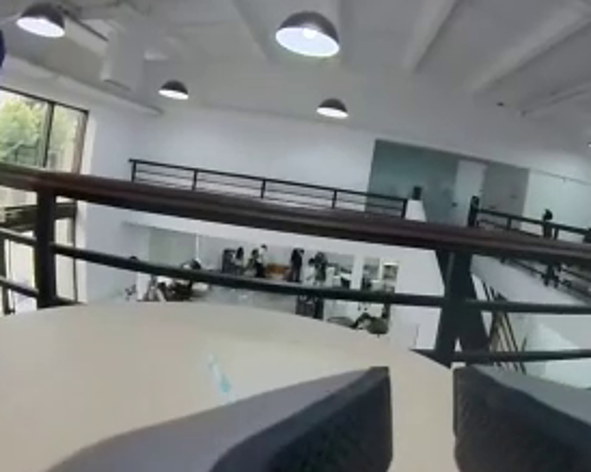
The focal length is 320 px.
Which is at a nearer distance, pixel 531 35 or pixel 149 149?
pixel 531 35

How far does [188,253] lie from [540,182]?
8572 millimetres

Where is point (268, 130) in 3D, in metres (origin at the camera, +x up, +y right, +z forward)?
(2.111, -0.607, 6.664)

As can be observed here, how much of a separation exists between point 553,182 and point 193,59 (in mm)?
8294

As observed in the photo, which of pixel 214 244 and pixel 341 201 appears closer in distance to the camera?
pixel 341 201

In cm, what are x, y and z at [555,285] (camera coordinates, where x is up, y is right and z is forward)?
(-78.5, 353.1, 353.7)

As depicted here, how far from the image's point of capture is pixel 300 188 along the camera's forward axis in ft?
22.28

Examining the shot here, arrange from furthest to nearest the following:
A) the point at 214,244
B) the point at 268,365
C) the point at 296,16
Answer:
1. the point at 214,244
2. the point at 296,16
3. the point at 268,365

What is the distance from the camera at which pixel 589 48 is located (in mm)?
2756

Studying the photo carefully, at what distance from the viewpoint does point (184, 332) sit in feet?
2.20

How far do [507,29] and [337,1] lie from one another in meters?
2.43

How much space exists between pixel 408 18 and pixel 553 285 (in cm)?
452.4

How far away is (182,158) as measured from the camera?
704.4cm

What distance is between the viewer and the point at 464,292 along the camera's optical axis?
88.5 cm

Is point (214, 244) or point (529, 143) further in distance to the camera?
point (214, 244)

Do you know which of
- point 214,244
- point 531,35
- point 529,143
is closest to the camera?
point 531,35

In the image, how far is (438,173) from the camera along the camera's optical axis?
6333 millimetres

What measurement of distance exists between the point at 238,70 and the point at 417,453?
7210 millimetres

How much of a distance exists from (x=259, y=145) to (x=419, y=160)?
10.868 ft

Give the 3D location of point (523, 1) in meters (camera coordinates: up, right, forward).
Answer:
(2.915, 2.488, 2.674)

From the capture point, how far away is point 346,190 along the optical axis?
662.6cm

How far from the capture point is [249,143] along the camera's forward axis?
6777 mm

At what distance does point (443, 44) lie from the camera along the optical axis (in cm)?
439.5
